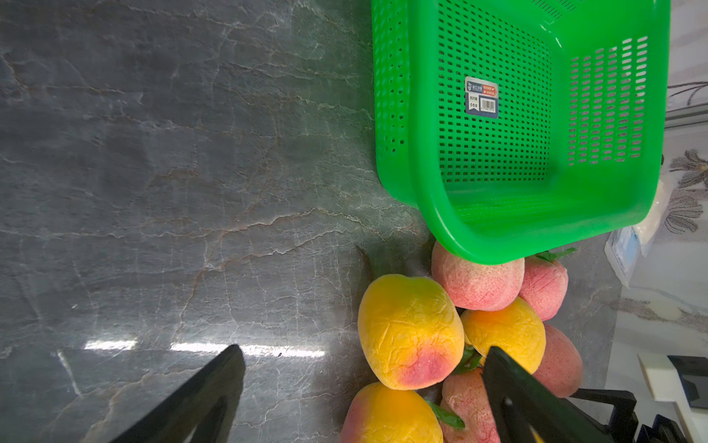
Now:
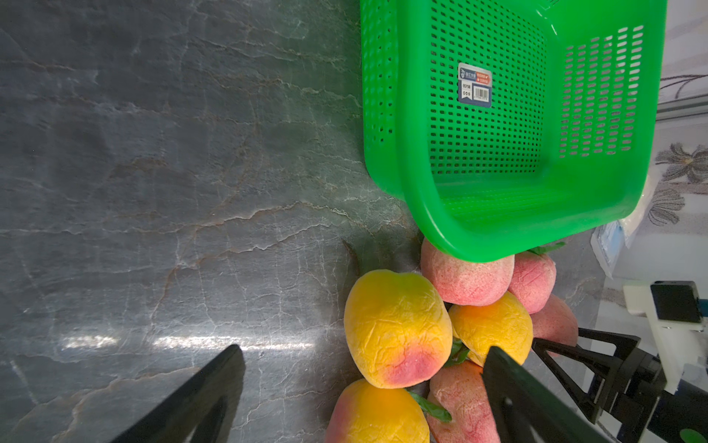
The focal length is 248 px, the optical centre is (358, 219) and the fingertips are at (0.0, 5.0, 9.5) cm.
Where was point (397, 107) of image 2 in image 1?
[409, 119]
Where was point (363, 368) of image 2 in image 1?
[376, 369]
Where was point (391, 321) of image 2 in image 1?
[404, 322]
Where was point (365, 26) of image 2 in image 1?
[377, 46]
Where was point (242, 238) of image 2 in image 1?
[263, 242]
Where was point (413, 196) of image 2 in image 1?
[425, 201]
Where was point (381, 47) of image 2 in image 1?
[393, 65]
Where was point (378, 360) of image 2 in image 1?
[391, 361]
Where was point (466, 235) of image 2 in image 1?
[476, 238]
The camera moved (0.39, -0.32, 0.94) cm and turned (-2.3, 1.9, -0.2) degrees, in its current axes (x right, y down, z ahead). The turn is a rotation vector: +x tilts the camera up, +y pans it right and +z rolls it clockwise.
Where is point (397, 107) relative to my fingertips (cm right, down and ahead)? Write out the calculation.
Match in image 1: (409, 119)
Lens distortion: small
Corrected for the turn = (409, 119) rotated by (2.3, -1.9, 0.2) degrees = (402, 108)
Parallax in x = 402 - 397 = 5 px, too small to triangulate
Depth ≈ 10.9 cm
Right of the camera ≈ 1.7 cm
Down from the camera ≈ -4.6 cm
Offset = (right, down, depth) - fingertips = (1.7, -4.6, 10.9) - (0.0, 5.0, 9.5) = (1.7, -9.6, 1.4) cm
Between the fingers? no
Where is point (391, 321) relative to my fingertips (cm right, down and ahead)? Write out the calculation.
Match in image 1: (404, 322)
Lens distortion: small
Corrected for the turn = (404, 322) rotated by (2.3, -1.9, 0.2) degrees = (395, 310)
Parallax in y = 310 - 321 = -11 px
Pixels from centre = 310 - 219 = 91 px
Depth = (focal length * move down - pixels from centre * move ahead) / parallax = (248 * (-0.32) - 91 * 0.94) / (-11) = (-79.36 - 85.54) / (-11) = -164.9 / (-11) = 15.0 cm
Right of the camera ≈ 2.0 cm
Down from the camera ≈ 5.8 cm
Offset = (right, down, depth) - fingertips = (2.0, 5.8, 15.0) - (0.0, 5.0, 9.5) = (2.0, 0.8, 5.5) cm
Between the fingers? no
